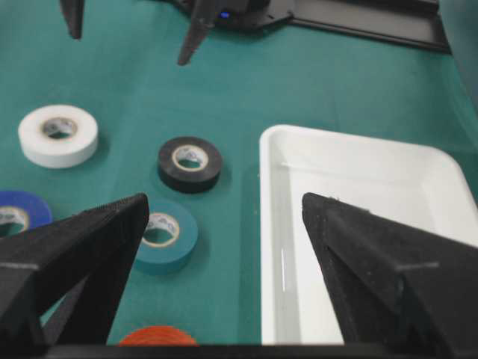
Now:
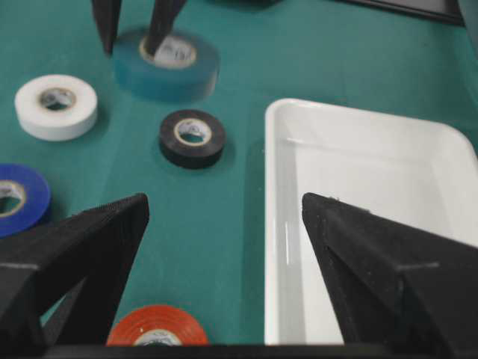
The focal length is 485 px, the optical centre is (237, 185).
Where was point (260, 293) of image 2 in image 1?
[257, 313]
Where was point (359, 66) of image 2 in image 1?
[350, 93]
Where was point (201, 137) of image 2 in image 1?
[198, 162]
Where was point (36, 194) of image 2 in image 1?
[38, 219]
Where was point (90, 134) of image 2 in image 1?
[91, 161]
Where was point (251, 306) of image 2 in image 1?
[249, 326]
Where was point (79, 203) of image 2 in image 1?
hidden
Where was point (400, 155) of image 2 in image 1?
[392, 178]
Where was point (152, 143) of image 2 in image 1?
[151, 169]
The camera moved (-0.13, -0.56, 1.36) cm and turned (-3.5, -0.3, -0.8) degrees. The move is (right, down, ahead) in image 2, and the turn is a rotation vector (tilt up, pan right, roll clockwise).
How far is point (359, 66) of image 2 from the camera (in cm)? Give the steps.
In image 1: (350, 93)
Lens distortion: small
With the camera's turn undone = (350, 93) rotated by (3.5, 0.3, 0.8) degrees = (356, 63)
Shift in x = 356 − 359 = -3 px, too small to triangulate
Estimated depth ≈ 63.1 cm
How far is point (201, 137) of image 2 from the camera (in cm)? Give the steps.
In image 1: (198, 162)
Lens distortion: small
With the camera's turn undone = (198, 162) rotated by (3.5, 0.3, 0.8) degrees = (201, 132)
Shift in y = 132 − 137 = -5 px, too small to triangulate
Estimated depth ≈ 48.8 cm
